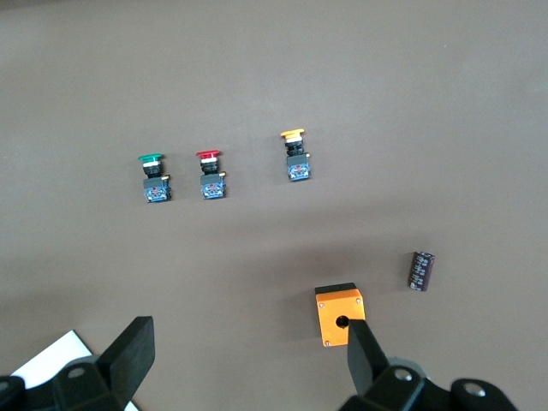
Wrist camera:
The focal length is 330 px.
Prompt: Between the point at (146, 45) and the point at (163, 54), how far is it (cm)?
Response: around 3.2 cm

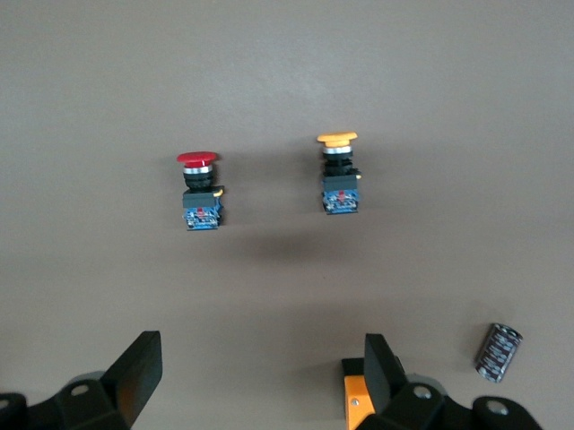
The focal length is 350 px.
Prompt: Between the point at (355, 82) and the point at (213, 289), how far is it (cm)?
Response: around 27.5 cm

